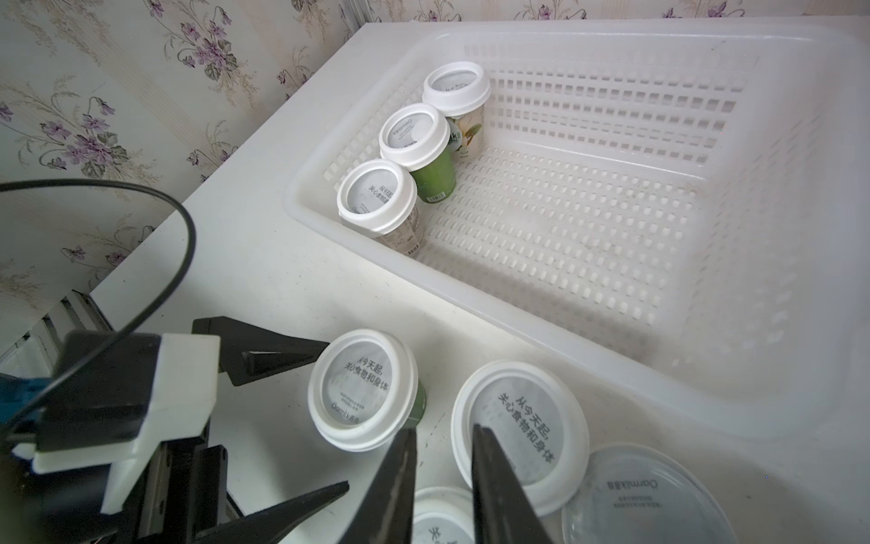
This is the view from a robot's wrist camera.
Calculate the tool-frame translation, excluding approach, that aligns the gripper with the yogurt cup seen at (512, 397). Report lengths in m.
Move the gripper 0.043 metres right and 0.053 metres down.
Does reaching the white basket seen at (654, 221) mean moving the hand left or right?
My answer: right.
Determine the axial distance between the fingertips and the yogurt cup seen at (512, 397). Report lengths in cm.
Approx. 6.5 centimetres.
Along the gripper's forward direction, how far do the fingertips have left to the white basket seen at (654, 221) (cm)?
About 20.5 centimetres, forward only.
